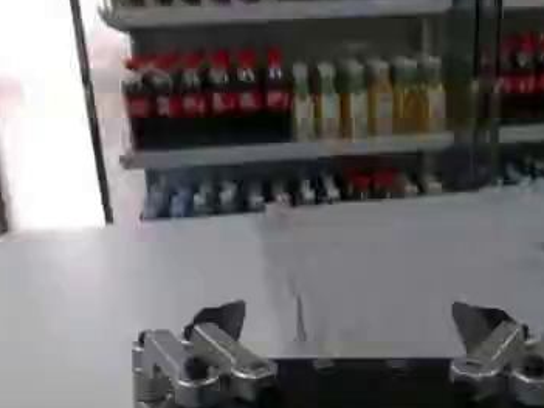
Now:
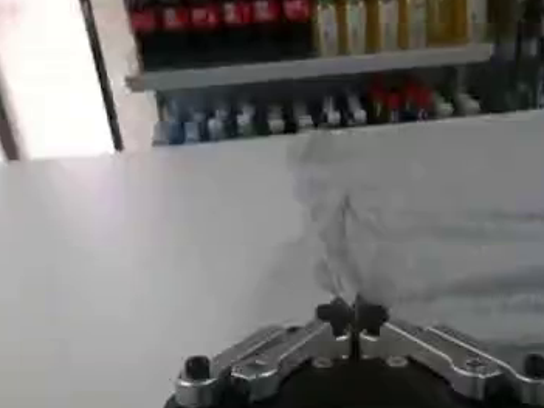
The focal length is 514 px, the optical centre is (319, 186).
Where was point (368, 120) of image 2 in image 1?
[341, 198]
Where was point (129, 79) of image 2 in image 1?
[123, 159]
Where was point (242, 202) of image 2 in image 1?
[216, 266]
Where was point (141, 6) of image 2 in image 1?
[138, 94]
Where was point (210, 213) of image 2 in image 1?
[189, 274]
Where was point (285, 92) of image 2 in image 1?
[266, 172]
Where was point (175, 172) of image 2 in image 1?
[162, 245]
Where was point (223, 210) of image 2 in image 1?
[201, 272]
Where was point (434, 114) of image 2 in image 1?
[402, 193]
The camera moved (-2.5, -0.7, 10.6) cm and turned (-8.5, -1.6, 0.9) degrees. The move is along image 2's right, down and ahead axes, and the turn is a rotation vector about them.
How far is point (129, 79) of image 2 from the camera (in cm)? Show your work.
Same point in image 1: (123, 159)
Lens distortion: small
Without the rotation = (123, 159) rotated by (8.5, 1.6, -0.9) degrees = (135, 85)
Shift in x = 135 − 129 = 6 px, too small to triangulate
Depth by eye ≈ 122.0 cm
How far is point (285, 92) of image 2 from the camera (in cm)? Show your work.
Same point in image 1: (266, 172)
Lens distortion: small
Without the rotation = (266, 172) rotated by (8.5, 1.6, -0.9) degrees = (279, 96)
Shift in x = 279 − 285 = -6 px, too small to triangulate
Depth by eye ≈ 147.0 cm
